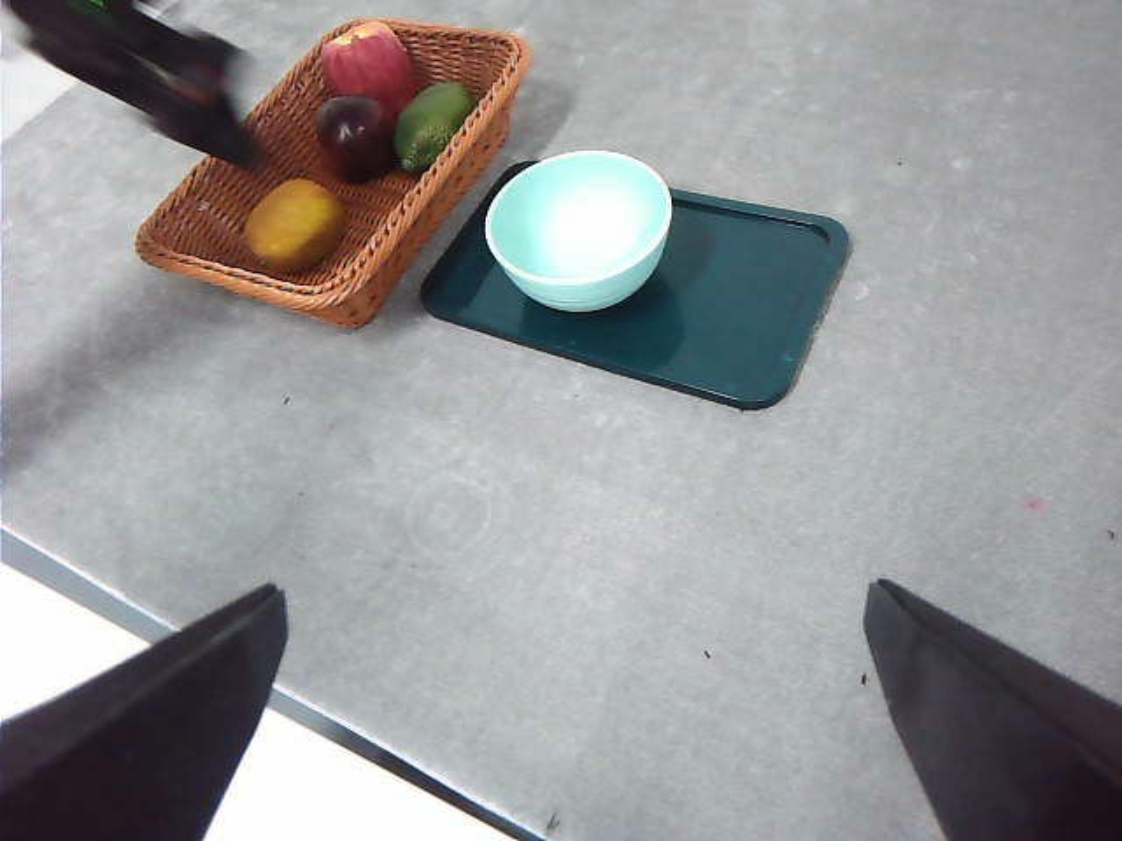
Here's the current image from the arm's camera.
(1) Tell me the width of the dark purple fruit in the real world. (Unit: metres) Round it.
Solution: 0.05 metres.
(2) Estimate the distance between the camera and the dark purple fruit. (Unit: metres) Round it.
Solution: 0.59 metres.
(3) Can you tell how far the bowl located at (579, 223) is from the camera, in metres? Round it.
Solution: 0.55 metres.
